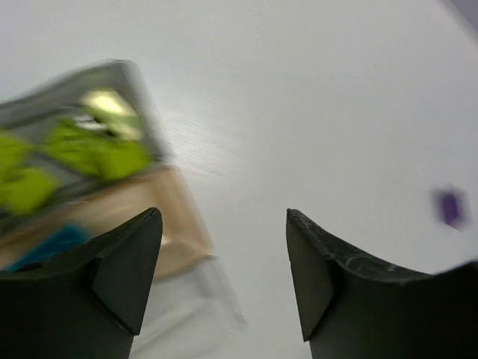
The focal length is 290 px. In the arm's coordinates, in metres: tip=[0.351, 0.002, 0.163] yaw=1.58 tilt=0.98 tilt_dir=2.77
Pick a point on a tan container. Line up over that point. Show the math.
Tan container: at (122, 203)
Going straight down, the gripper lands at: (154, 199)
Gap right in the picture ≈ -0.029 m
Gap up in the picture ≈ -0.003 m
Picture right, in the arm's axes = (cos(yaw), sin(yaw)) = (cos(1.58), sin(1.58)) = (-0.009, 1.000)
Picture up, in the arm's axes = (-sin(yaw), cos(yaw)) = (-1.000, -0.009)
Move = gap right * picture right + gap up * picture up = -0.029 * (-0.009, 1.000) + (-0.003) * (-1.000, -0.009) = (0.003, -0.029) m
New position = tip + move = (0.351, 0.002) + (0.003, -0.029) = (0.354, -0.027) m
Length of the move = sqrt(0.003^2 + (-0.029)^2) = 0.029 m
Lined up before the move (within 0.02 m)? 0.029 >= 0.02, so no
